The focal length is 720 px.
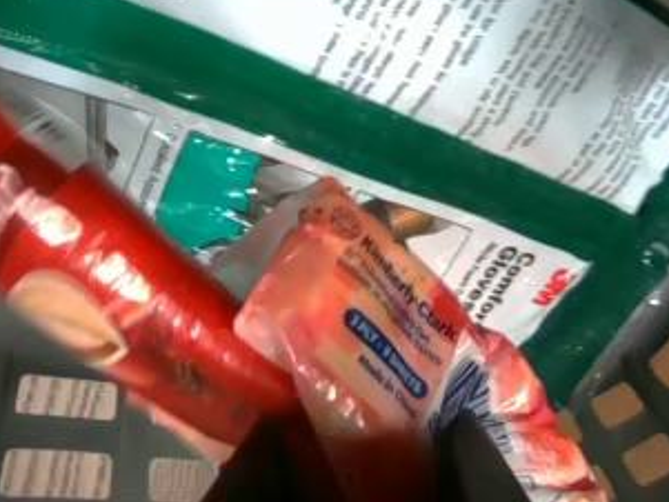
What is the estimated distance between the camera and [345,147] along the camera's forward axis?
185mm

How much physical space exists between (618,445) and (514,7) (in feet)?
0.55

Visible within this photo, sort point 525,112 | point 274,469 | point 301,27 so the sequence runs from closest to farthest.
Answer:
point 274,469 < point 301,27 < point 525,112

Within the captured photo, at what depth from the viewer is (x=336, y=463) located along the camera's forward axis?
0.280ft

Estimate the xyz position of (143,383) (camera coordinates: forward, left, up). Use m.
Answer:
(0.091, 0.023, -0.016)

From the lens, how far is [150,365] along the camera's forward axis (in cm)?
8.9

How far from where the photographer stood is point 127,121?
0.17m

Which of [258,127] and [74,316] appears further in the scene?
[258,127]

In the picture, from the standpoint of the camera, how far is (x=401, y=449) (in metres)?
0.09

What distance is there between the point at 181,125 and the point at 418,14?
6.3cm

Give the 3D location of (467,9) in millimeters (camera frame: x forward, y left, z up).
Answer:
(167, -32, 58)

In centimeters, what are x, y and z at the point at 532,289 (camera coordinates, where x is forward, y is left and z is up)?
(22.7, -6.3, -1.2)

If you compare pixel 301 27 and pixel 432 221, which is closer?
pixel 301 27

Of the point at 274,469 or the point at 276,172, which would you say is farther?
the point at 276,172

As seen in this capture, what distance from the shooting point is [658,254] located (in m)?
0.23

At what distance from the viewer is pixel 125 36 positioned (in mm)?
158

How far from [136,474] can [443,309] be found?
124mm

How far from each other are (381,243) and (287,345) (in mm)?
21

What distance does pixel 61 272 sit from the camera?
0.09 meters

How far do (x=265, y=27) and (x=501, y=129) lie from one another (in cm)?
6.8

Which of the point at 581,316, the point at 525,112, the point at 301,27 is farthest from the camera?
the point at 581,316

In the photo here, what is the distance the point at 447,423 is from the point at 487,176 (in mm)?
116

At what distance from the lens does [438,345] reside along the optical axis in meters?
0.10
